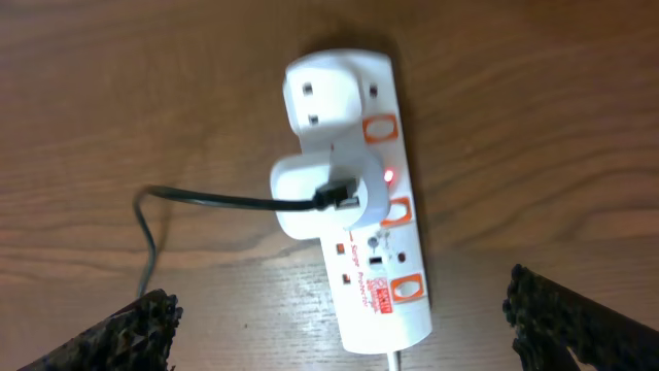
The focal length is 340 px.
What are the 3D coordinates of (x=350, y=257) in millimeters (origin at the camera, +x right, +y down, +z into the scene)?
(17, 50, 229)

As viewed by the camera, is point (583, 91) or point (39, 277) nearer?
point (583, 91)

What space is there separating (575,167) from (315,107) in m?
0.173

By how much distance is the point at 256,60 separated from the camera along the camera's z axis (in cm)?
24.2

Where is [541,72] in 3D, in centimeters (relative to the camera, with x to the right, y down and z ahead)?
(13.6, -7.0, 21.0)

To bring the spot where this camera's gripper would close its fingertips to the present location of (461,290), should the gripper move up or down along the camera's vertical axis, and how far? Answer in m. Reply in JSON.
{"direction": "down", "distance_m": 0.043}

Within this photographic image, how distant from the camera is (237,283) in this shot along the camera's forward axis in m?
0.283

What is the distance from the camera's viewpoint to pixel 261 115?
25.0 cm

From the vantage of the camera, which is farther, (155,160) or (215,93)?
(155,160)

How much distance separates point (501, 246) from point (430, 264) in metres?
0.050

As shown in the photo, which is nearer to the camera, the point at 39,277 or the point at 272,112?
the point at 272,112

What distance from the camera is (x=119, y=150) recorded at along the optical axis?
0.280 meters

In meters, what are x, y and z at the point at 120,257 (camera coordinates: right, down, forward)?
(-0.187, 0.067, 0.302)

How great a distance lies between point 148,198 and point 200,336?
13.3 centimetres

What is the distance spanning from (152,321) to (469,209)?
208 mm

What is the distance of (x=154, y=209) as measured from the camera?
0.933 feet

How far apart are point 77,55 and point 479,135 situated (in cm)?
31.8

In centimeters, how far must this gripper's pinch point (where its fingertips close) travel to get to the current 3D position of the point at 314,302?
18.7

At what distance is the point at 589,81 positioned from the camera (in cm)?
20.6

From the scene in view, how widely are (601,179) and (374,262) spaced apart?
0.157m

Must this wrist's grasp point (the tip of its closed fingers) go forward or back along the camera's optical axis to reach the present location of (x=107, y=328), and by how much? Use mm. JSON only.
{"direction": "back", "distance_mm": 23}

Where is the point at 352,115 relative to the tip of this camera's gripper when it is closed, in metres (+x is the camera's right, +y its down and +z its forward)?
(0.016, -0.076, 0.110)

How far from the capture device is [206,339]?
30.1cm

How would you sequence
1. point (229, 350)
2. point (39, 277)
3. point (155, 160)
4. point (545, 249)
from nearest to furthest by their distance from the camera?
1. point (545, 249)
2. point (155, 160)
3. point (229, 350)
4. point (39, 277)

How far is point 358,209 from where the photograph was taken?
0.185 meters

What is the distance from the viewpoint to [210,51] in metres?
0.247

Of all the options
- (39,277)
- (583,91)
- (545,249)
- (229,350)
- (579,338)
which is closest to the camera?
(579,338)
